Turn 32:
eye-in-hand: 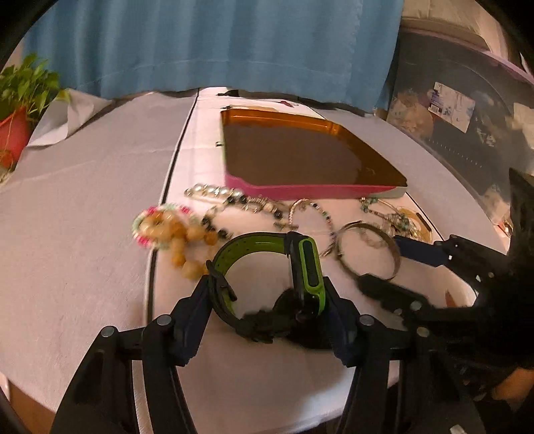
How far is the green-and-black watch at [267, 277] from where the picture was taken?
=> around 13.8cm
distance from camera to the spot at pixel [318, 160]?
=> around 27.2cm
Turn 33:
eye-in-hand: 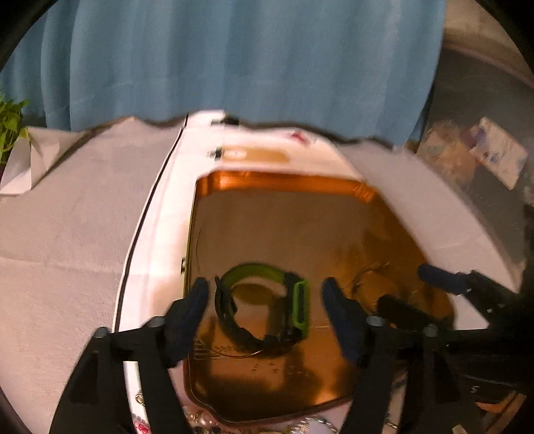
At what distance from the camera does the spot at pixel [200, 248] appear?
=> around 18.4cm
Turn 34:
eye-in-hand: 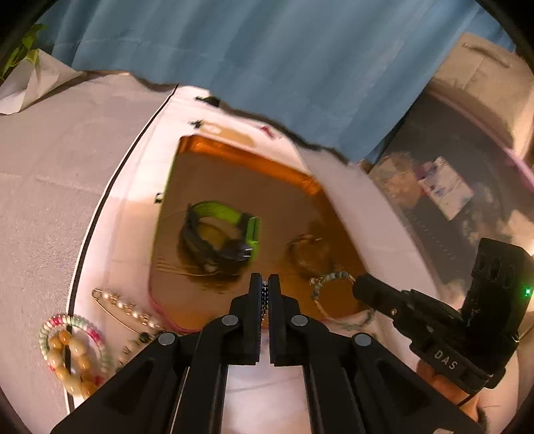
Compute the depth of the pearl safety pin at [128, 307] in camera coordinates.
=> around 11.1cm
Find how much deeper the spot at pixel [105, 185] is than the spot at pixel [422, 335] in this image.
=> around 7.0cm
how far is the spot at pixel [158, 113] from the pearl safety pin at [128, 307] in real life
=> around 33.5cm
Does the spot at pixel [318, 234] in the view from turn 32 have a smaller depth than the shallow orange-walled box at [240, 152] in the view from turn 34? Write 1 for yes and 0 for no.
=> 1
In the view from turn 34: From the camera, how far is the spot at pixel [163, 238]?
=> around 16.3cm
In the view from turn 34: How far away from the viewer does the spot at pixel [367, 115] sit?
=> around 48.1cm
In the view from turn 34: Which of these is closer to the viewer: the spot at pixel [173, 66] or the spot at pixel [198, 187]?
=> the spot at pixel [198, 187]
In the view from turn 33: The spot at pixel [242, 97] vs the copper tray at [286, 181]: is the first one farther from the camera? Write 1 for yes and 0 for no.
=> 1
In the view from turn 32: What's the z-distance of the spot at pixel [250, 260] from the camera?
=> around 14.5cm
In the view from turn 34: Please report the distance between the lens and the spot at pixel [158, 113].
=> around 29.7cm
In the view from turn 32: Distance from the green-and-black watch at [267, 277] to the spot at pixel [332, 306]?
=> around 6.2cm
